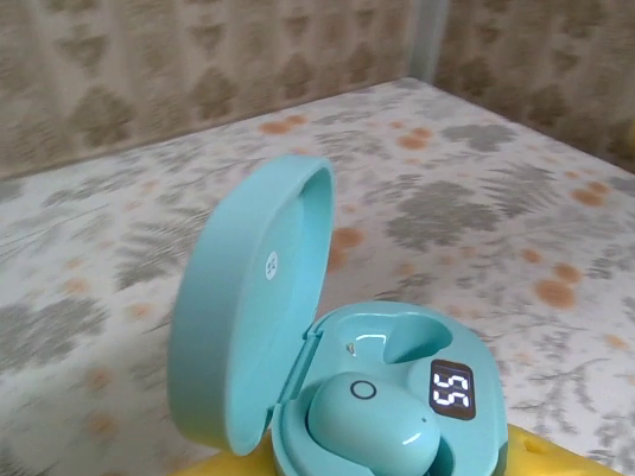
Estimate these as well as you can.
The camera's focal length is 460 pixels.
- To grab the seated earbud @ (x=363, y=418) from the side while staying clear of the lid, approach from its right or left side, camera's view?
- right
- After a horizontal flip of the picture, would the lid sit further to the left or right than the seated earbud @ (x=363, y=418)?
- right
